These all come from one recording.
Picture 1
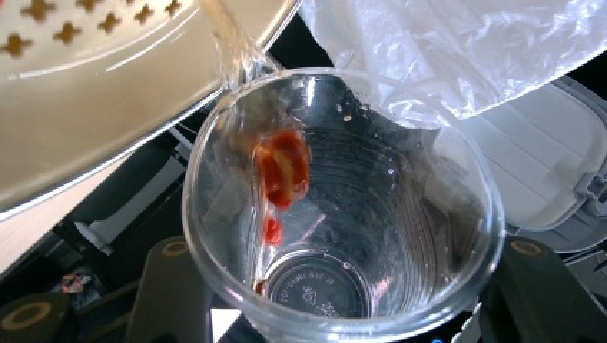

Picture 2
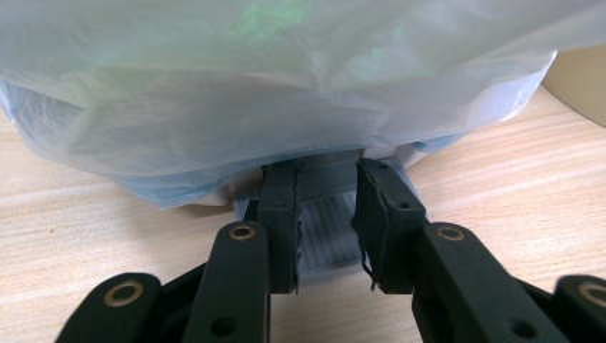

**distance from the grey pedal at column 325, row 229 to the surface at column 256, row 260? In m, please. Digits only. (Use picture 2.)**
0.050

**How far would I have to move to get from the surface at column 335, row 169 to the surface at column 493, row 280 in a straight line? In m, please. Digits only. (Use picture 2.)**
0.074

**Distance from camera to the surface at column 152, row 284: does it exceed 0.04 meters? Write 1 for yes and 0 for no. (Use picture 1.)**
1

